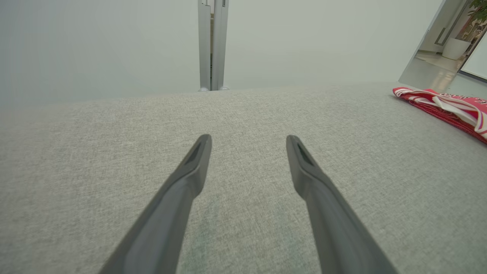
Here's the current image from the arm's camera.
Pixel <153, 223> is 5.9 centimeters above the table.
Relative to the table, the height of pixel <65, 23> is 4.1 centimeters.
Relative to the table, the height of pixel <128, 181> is 0.0 centimeters.
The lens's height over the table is 11.9 centimeters.
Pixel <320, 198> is 6.1 centimeters above the table.
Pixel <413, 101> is 0.0 centimeters above the table.
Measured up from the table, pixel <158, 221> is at 5.9 centimeters.
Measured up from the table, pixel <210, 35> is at 2.5 centimeters.
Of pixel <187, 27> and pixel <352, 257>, pixel <352, 257> is higher.
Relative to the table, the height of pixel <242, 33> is 3.5 centimeters.
